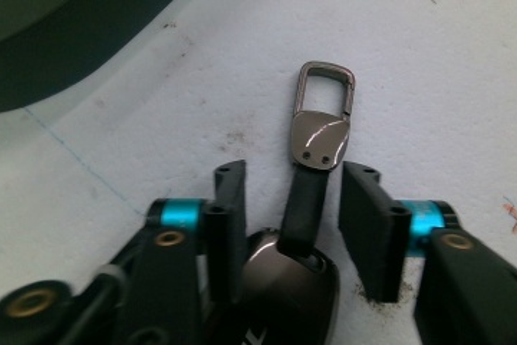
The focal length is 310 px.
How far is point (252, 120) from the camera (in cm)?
11.8
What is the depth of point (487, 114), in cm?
12.4
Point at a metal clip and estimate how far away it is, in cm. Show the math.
Position in the image: (320, 128)
Opposite edges: (295, 112), (348, 119)
Span in the image = √((348 - 295)² + (119 - 112)²) = 53 px
Actual span ≈ 2.0 cm
Distance from the camera = focal length · actual span / span in the image = 310 · 2.0 / 53 = 11.7 cm
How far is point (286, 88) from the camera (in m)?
0.121
